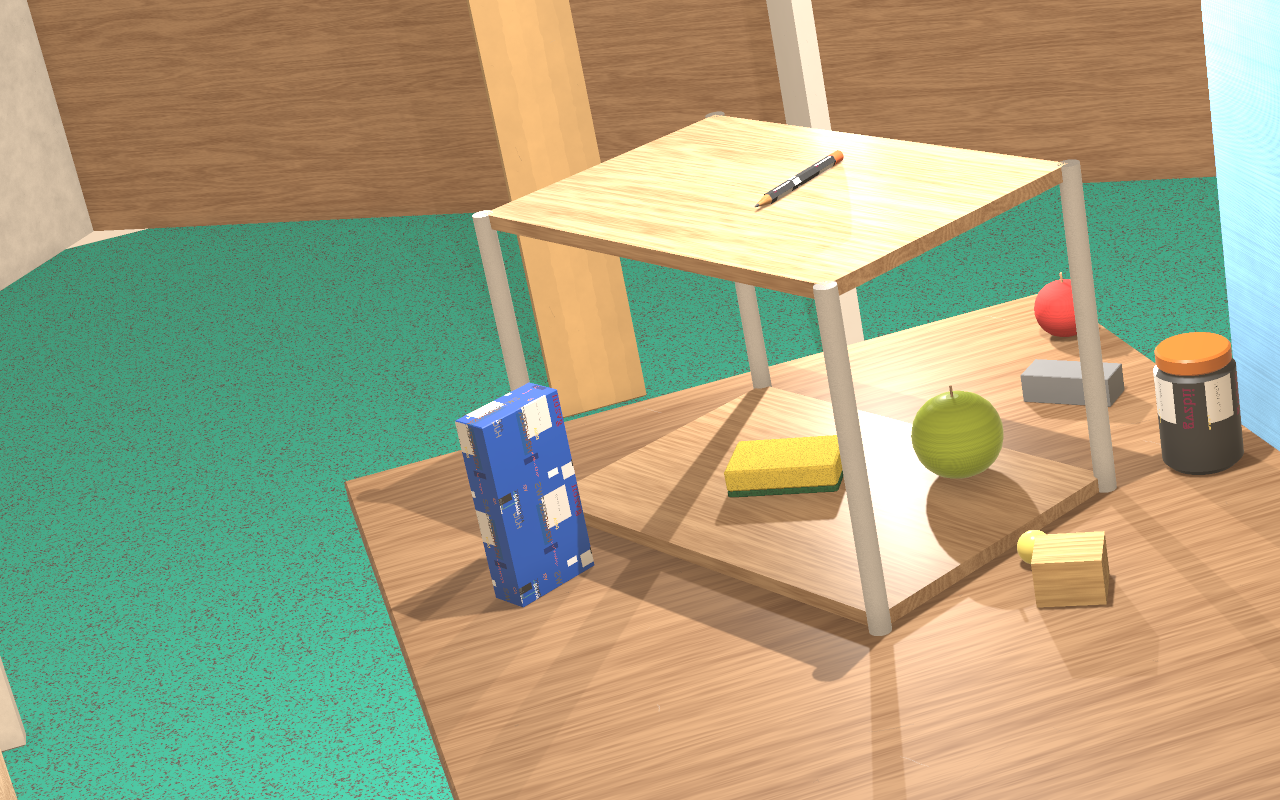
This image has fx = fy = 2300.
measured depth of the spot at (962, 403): 2.0 m
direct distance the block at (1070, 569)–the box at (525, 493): 0.5 m
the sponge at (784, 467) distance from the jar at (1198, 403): 0.4 m
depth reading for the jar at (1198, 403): 2.0 m
